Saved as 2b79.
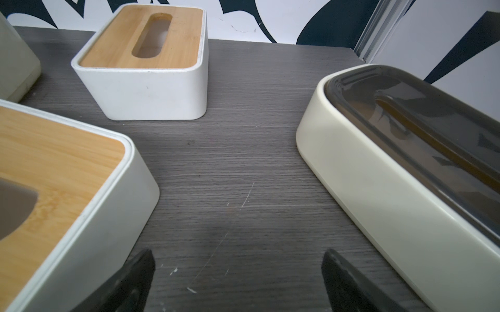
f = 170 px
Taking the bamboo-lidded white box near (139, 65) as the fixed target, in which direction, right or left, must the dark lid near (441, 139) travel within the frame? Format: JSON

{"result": "left"}

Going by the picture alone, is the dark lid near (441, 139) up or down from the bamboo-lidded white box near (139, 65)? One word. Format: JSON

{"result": "down"}

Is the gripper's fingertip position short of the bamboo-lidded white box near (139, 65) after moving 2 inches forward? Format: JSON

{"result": true}

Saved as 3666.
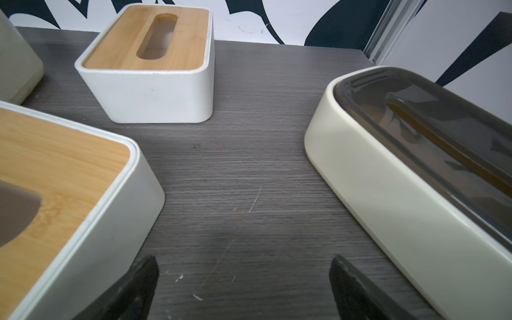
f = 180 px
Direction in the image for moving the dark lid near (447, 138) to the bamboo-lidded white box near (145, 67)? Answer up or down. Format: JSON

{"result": "up"}

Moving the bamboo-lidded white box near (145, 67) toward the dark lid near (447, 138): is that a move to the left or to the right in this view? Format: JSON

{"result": "right"}

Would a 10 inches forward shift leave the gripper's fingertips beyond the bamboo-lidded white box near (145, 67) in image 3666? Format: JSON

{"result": true}

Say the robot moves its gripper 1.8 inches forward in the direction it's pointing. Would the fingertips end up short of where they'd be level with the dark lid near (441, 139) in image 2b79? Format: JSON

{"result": true}

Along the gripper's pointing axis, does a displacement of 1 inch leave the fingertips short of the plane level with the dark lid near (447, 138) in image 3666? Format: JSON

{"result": true}

